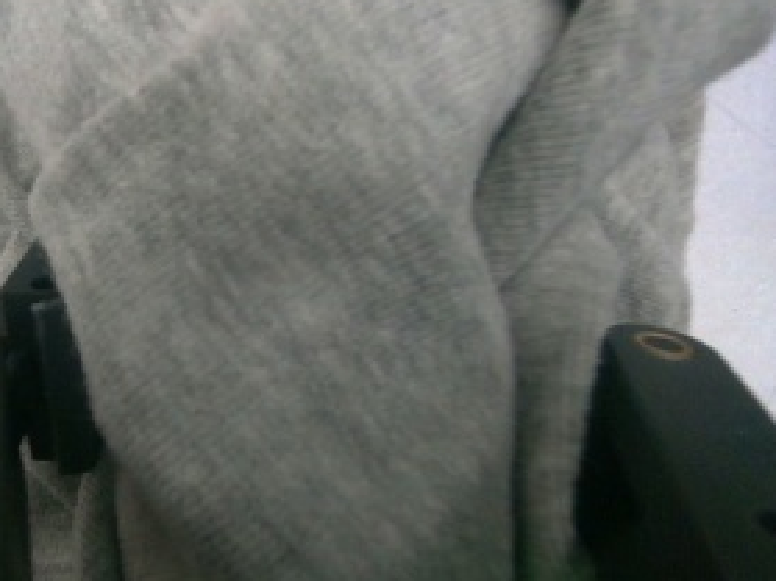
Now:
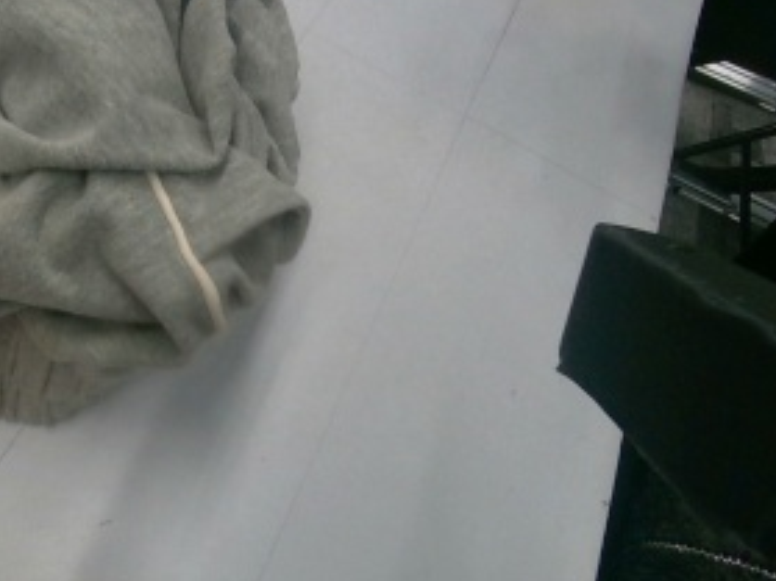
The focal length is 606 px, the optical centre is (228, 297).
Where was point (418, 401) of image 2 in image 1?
out of view
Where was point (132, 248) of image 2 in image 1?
out of view
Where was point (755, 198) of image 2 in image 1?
out of view
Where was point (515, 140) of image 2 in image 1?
out of view
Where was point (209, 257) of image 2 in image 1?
out of view
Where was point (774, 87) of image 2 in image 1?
out of view
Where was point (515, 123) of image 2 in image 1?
out of view
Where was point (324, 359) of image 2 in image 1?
out of view
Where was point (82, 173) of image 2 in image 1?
out of view
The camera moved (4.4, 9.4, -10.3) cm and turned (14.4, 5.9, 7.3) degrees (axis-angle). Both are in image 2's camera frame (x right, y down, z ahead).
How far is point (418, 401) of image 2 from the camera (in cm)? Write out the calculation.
In image 1: out of view, so can't triangulate
Estimated depth ~ 23.1 cm
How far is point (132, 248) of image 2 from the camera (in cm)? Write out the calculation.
In image 1: out of view, so can't triangulate
Estimated depth ~ 14.4 cm
